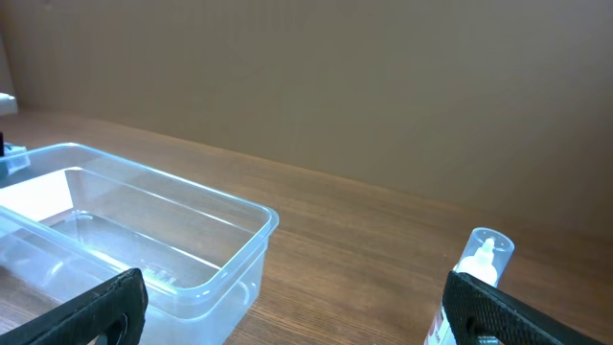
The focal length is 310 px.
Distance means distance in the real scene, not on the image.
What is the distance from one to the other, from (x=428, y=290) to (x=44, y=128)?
83.6cm

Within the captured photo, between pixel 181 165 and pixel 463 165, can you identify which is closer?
pixel 463 165

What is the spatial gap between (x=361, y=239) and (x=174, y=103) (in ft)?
1.708

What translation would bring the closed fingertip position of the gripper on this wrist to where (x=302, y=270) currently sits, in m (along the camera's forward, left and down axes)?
(0.283, 0.002, 0.086)

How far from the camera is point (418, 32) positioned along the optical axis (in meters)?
0.504

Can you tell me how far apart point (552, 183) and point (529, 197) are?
4.1cm

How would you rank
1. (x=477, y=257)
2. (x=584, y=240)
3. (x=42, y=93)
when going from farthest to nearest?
1. (x=42, y=93)
2. (x=584, y=240)
3. (x=477, y=257)

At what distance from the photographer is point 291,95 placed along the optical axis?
0.611 m

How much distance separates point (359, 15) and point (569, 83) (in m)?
0.339

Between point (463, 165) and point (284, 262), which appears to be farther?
point (463, 165)

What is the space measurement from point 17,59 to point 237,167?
70.5 centimetres

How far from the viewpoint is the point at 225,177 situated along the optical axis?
1.898ft

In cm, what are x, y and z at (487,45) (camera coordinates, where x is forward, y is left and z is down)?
(48.1, -28.6, -19.6)

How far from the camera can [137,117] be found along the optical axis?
2.477 ft

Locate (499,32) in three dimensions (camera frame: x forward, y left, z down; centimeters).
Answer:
(47.0, -29.9, -21.2)

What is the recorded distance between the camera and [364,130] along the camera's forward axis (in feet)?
1.944

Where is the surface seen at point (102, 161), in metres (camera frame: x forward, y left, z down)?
(0.379, 0.247, -0.012)

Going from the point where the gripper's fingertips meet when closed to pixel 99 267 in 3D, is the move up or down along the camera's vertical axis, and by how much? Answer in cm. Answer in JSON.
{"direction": "down", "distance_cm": 3.7}

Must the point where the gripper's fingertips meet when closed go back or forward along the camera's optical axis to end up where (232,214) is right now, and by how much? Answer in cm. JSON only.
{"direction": "forward", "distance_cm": 23.0}

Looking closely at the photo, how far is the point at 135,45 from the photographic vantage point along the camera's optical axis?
2.236 ft

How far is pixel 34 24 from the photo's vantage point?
0.748 meters

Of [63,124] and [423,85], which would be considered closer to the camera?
[423,85]

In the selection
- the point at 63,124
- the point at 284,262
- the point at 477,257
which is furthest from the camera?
the point at 63,124

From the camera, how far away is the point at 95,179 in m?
0.395

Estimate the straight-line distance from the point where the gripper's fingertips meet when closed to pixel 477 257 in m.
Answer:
0.201

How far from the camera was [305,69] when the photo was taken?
1.916 ft

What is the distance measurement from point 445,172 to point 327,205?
0.235 metres
